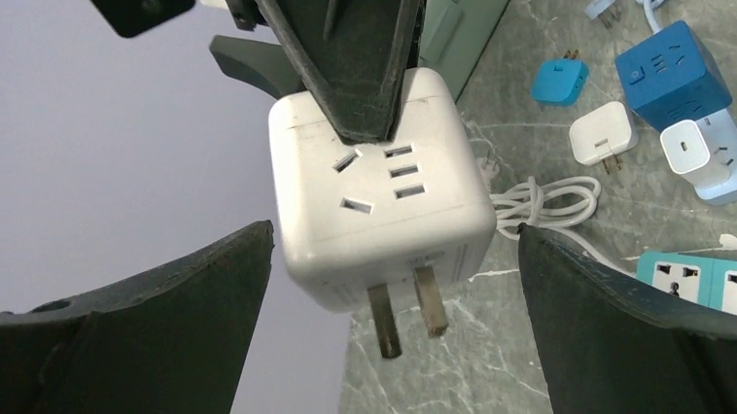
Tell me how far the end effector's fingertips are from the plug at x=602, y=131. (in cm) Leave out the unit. 36.7
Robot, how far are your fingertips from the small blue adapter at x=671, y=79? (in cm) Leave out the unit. 29.3
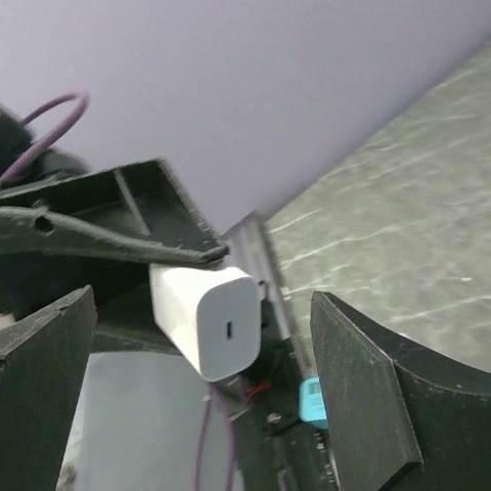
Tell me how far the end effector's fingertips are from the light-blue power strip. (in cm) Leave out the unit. 40.2
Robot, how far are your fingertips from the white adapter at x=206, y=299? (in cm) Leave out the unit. 0.5
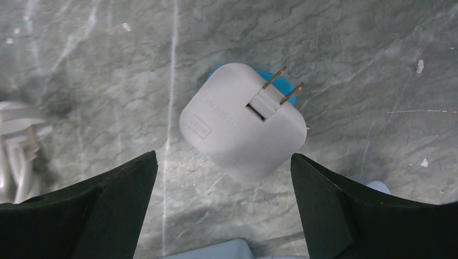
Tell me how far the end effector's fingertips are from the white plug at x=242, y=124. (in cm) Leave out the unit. 2.9
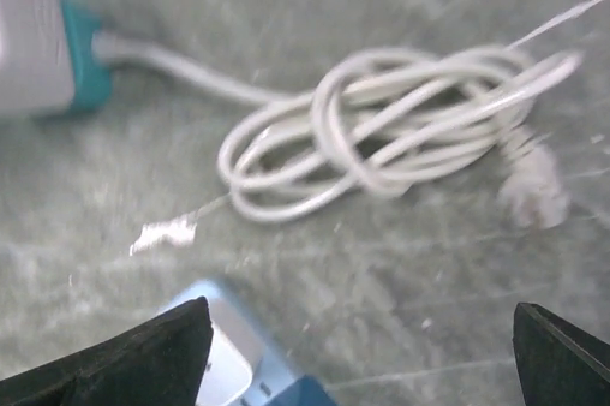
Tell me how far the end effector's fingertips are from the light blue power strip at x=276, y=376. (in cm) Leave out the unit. 13.7
